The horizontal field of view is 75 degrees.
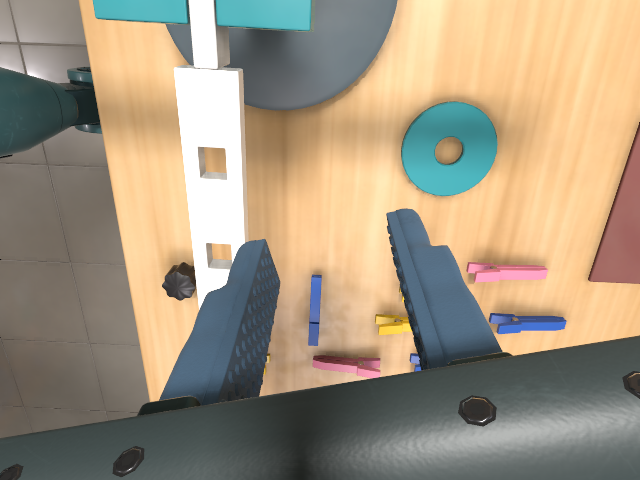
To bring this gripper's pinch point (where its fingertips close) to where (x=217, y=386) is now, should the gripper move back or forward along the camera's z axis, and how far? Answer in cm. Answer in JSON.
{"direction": "back", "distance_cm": 6.2}

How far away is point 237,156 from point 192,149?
1.8cm

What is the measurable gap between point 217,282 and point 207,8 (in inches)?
4.49

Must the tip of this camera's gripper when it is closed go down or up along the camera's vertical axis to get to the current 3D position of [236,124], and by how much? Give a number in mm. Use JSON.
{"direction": "up", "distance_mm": 48}

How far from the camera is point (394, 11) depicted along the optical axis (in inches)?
12.24

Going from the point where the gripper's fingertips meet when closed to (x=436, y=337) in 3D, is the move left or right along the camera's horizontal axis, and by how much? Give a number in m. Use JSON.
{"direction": "right", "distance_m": 0.020}

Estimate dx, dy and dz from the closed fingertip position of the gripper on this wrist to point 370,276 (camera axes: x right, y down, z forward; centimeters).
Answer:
(4.6, 3.3, 26.3)

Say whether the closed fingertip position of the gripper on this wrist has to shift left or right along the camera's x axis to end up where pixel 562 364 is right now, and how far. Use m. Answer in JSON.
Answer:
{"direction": "right", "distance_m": 0.030}

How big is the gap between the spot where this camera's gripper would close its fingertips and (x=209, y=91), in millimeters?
75

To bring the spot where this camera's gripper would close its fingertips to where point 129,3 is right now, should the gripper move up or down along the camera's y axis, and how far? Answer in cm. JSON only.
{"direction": "up", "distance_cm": 8.5}

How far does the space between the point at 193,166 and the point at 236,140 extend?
0.071ft

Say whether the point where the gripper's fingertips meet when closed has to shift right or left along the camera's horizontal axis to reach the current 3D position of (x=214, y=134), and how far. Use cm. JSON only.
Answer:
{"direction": "left", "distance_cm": 4.6}

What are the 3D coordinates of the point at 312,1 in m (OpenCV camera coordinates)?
(-0.003, -0.084, 0.147)

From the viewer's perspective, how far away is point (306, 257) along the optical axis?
409 millimetres

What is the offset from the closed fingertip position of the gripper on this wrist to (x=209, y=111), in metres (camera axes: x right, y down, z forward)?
(-0.046, -0.053, 0.009)

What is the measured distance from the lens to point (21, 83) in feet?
1.76

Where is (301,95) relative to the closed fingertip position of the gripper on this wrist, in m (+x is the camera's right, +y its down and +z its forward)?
(-0.019, -0.118, 0.182)

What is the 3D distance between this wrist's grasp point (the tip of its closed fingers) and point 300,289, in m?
0.28

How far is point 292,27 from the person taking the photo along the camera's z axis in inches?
5.77

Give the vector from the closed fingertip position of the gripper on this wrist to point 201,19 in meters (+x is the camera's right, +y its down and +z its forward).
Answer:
(-0.045, -0.080, -0.006)
